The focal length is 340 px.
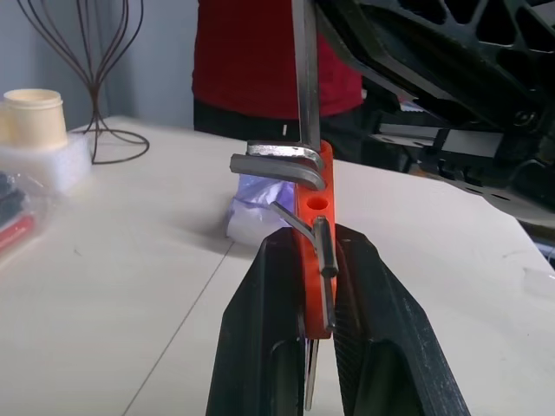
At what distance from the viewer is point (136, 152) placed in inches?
22.55

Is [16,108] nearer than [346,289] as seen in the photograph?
No

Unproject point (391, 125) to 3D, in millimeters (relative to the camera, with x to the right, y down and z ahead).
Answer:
(44, -33, 134)

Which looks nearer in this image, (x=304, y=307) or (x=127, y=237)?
(x=304, y=307)

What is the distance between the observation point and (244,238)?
0.38 m

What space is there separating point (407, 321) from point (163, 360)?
236mm

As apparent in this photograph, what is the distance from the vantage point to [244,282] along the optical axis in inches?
2.87

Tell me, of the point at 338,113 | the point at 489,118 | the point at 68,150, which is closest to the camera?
the point at 489,118

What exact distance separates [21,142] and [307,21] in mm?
448

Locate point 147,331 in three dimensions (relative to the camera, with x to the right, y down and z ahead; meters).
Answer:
(-0.104, 0.098, 0.272)

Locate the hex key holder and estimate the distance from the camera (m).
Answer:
(314, 209), 0.084 m

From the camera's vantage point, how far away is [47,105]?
0.40 metres

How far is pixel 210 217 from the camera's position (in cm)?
42.3

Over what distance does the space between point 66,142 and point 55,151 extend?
2.5cm

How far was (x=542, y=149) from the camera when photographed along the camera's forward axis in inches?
3.36

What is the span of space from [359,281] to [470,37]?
0.06m

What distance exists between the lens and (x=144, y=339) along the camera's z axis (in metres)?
0.27

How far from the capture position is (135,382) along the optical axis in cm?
23.5
